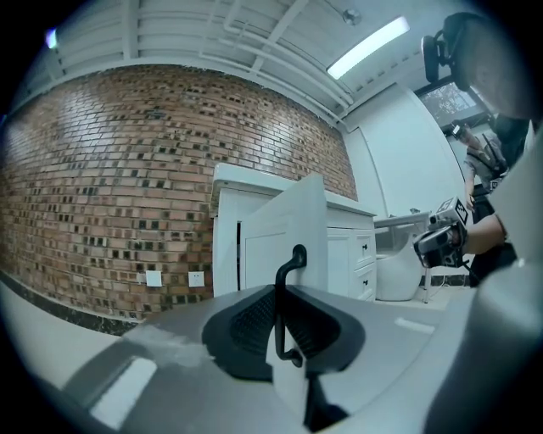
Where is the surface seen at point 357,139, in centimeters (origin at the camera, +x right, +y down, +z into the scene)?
(133.0, -125.1, 162.5)

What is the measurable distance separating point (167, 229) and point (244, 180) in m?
0.596

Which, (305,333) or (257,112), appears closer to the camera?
(305,333)

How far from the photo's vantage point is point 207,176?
75.0 centimetres

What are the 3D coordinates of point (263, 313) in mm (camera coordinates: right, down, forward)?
(-8, 71, 82)

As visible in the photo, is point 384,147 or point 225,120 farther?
point 384,147

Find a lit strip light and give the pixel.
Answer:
(369, 47)

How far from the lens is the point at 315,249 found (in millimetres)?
105

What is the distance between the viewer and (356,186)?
1.674 meters

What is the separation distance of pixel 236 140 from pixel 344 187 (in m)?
1.393

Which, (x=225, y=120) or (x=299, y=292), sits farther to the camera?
(x=225, y=120)

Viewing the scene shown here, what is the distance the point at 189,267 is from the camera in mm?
614

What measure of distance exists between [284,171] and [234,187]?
82.0 centimetres

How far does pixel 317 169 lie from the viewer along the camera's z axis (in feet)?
4.256

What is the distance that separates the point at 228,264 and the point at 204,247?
18.21 inches

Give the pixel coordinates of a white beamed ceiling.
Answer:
(195,26)

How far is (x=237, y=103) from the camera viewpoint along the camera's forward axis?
0.949m

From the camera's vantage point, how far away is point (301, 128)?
1.319m

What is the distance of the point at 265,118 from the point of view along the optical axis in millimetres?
1079
